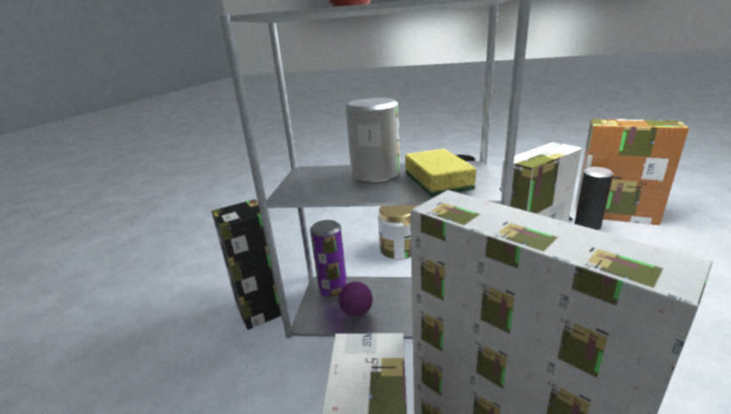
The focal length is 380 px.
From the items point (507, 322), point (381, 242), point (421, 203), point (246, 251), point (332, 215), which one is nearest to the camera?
point (507, 322)

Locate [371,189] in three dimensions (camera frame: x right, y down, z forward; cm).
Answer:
(0.8, -2.5, 52.6)

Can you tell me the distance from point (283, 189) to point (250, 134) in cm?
11.1

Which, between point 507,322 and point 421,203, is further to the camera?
point 421,203

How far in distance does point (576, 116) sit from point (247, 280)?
5.815 feet

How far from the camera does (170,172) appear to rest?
142.1cm

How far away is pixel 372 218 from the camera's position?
0.954 metres

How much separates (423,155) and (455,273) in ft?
0.922

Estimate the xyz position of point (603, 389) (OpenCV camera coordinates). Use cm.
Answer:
(15.3, 11.7, 24.1)

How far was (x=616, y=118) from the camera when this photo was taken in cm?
169.1

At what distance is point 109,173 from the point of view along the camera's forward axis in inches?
57.20

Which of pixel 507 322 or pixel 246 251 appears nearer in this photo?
pixel 507 322

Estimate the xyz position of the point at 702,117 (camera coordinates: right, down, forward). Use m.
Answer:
(1.440, -0.382, 1.608)

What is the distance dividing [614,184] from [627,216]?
0.083 m

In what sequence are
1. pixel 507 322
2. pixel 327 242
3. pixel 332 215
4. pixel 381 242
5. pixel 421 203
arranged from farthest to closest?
pixel 332 215 → pixel 381 242 → pixel 327 242 → pixel 421 203 → pixel 507 322

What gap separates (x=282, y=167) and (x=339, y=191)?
898mm

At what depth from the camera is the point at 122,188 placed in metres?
1.289

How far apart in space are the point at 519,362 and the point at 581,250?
0.102m

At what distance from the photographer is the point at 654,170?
0.788m

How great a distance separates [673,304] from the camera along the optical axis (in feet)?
0.642

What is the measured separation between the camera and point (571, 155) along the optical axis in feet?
2.304

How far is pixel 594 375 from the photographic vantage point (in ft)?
0.795
